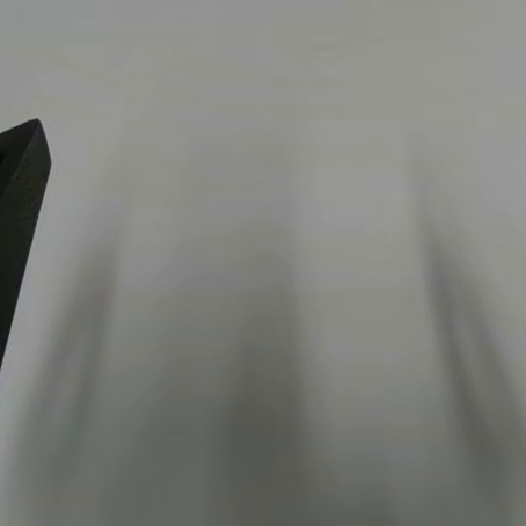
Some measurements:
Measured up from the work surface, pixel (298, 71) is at 0 inches.
